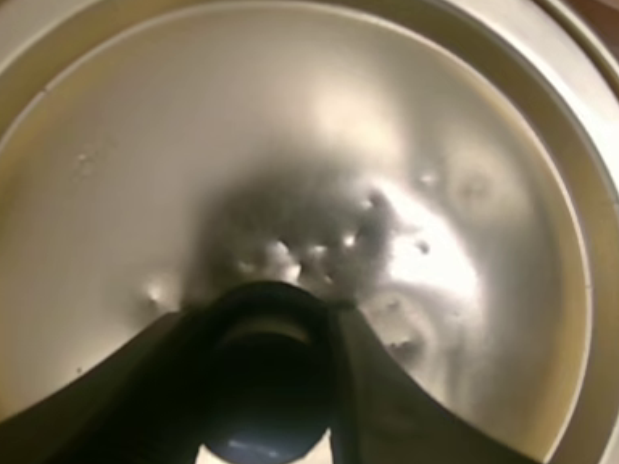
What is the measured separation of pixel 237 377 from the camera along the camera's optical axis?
0.113 metres

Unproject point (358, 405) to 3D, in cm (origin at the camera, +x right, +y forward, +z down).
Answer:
(0.6, 8.3, 2.2)

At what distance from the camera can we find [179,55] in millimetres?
131

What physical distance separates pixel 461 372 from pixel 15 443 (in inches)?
3.79

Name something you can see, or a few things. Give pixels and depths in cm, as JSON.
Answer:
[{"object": "dark knob", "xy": [266, 364], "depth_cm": 11.2}, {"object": "lid", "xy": [344, 147], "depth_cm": 13.6}]

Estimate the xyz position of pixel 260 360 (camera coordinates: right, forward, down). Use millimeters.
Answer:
(-8, 112, 22)

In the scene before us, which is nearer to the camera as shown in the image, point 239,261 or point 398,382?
point 398,382

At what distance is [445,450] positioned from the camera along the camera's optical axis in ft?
0.224

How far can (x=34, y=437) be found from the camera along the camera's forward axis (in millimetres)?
76

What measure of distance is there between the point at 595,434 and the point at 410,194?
2.56 inches

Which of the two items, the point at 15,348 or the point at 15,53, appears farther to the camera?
the point at 15,348

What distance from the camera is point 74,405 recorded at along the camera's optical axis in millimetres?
87

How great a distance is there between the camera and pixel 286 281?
14.2 cm

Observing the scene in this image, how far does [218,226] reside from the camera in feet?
0.460

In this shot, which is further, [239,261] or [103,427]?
[239,261]

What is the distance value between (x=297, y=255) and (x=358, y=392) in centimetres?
5.7

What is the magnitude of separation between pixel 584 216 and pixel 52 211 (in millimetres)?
114

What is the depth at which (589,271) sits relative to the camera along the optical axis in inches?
5.21
